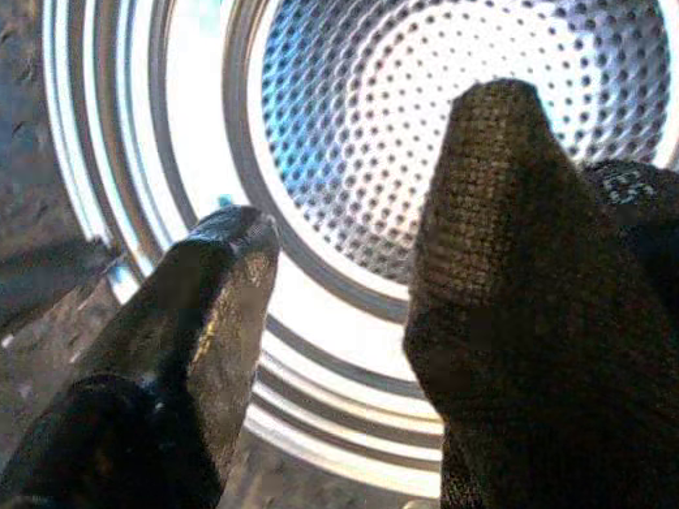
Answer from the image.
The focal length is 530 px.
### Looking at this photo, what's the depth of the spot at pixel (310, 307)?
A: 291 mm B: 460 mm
B

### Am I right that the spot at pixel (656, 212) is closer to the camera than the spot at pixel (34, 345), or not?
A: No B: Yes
B

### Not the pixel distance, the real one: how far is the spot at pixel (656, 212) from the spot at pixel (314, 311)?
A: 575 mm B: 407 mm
B

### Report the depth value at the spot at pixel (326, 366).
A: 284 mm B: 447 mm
B

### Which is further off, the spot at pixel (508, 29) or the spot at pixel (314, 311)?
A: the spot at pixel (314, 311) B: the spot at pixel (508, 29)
A

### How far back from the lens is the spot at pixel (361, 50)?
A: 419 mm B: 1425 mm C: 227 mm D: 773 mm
A

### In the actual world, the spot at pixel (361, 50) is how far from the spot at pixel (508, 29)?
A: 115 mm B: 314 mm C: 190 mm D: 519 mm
A

